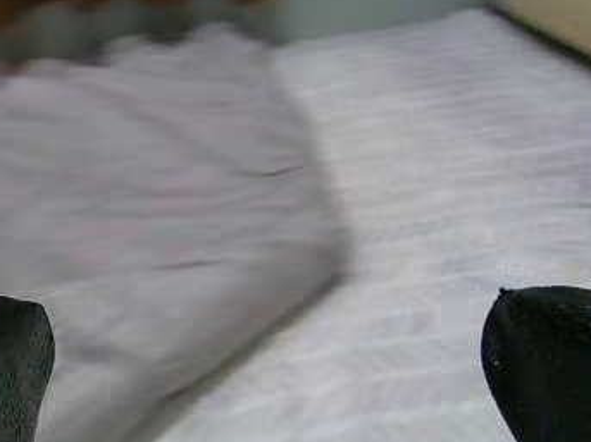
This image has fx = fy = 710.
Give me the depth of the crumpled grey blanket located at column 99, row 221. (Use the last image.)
73.9 centimetres
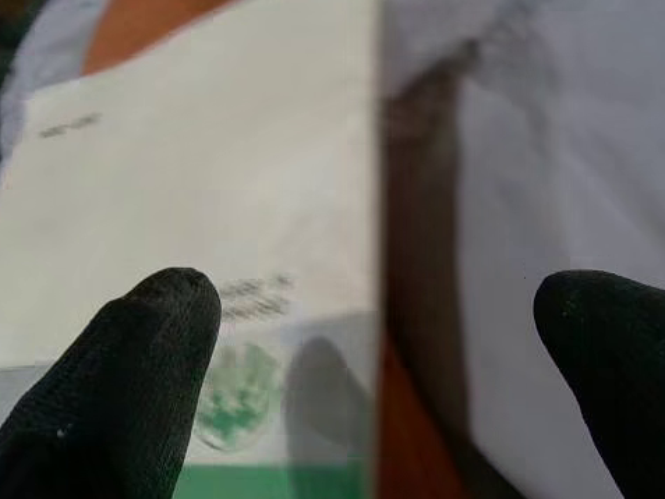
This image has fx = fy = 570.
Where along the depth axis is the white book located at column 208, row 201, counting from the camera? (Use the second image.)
17.6 centimetres
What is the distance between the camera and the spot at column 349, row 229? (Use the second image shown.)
14.2 centimetres
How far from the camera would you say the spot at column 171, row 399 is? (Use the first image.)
49.1 centimetres
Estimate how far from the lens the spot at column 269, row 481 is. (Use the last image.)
12.5 centimetres
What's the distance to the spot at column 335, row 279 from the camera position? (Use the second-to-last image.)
62.3 centimetres
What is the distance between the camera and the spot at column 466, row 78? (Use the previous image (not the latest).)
99.0 centimetres
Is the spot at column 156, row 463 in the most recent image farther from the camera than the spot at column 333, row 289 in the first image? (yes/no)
no
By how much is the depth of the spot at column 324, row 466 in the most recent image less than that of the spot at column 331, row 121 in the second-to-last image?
79.8 centimetres
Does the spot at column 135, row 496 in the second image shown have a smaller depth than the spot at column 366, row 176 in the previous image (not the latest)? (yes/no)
yes
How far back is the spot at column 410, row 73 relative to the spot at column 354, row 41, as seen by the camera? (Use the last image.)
8.2 centimetres
